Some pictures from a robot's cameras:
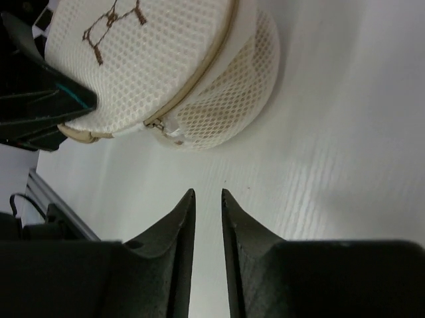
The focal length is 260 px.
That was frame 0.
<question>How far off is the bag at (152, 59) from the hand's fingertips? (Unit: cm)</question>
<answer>~8.8cm.</answer>
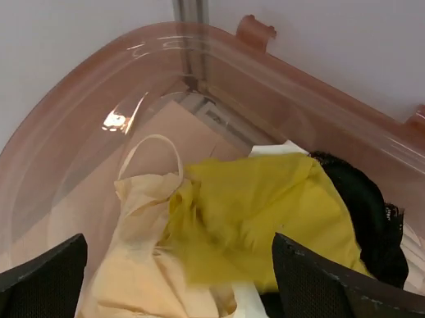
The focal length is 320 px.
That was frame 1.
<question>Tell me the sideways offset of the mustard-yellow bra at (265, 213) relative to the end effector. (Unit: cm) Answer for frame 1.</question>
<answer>Right 6.7cm.</answer>
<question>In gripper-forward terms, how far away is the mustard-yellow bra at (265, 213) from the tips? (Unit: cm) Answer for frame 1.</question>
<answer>~7.0cm.</answer>
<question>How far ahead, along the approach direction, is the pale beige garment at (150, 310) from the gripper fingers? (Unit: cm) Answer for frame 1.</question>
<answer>~2.8cm.</answer>
